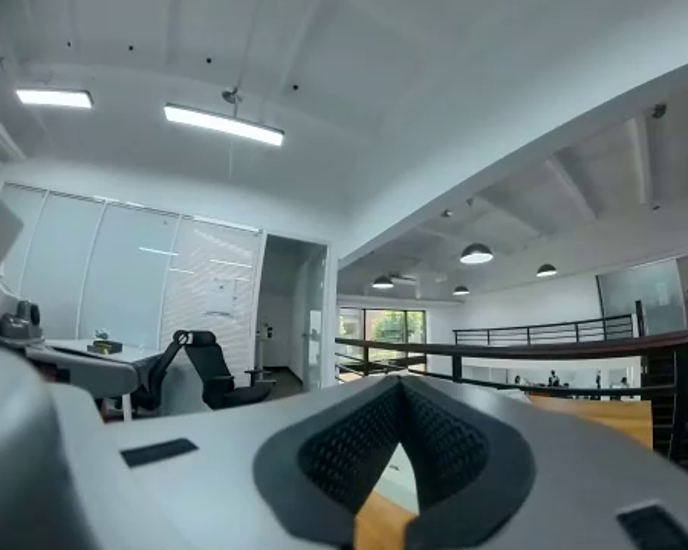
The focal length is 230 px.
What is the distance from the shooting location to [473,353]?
1.270 meters

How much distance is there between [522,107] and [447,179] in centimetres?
76.7

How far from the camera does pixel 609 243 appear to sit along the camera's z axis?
11.433 feet

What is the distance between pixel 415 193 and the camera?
1.964m

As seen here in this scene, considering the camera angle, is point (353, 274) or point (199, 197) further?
point (353, 274)

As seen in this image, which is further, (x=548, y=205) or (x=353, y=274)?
(x=353, y=274)

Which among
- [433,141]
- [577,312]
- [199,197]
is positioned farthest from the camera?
[577,312]

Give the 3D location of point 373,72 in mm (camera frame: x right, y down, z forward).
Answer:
(205, -2246, 2015)

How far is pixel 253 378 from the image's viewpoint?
2.518 m

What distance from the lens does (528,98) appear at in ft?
2.957

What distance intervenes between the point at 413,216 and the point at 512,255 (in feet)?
20.981

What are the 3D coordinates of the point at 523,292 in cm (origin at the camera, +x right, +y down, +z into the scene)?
(565.6, 65.7, 584.8)

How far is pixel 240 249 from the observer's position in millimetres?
3022

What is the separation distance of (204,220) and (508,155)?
134.29 inches

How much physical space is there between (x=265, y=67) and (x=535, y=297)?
27.109 ft

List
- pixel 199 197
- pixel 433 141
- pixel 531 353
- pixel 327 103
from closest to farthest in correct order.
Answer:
pixel 531 353 < pixel 433 141 < pixel 327 103 < pixel 199 197

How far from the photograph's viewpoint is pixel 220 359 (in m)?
2.485

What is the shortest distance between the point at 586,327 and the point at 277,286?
27.538ft

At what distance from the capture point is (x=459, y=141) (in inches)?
58.10

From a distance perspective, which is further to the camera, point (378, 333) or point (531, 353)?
point (378, 333)

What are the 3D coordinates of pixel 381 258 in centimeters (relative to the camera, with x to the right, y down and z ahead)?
(111.7, -48.6, 685.2)

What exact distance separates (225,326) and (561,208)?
6901 mm

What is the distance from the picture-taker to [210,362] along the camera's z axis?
91.66 inches
